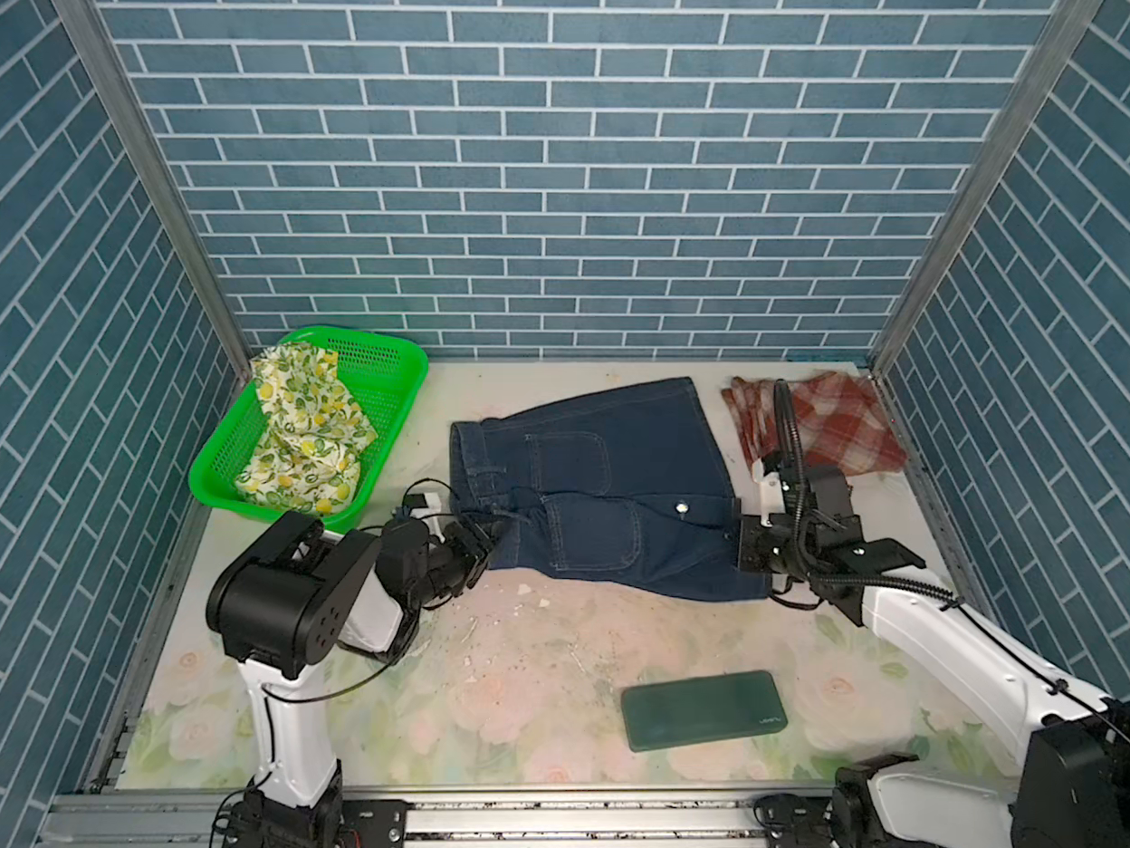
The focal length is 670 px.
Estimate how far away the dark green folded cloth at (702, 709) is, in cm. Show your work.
Edge pixels: (622, 721), (783, 697)
Actual size ≈ 20.5 cm
Apparent size = sqrt((783 - 622)^2 + (721 - 697)^2) = 163 px
Depth = focal length * actual size / apparent size = 670 * 20.5 / 163 = 84.3 cm
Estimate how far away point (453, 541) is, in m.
0.884
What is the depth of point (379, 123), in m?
0.932
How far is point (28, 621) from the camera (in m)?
0.737
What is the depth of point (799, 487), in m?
0.691
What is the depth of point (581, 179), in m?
0.999
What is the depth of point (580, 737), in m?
0.826
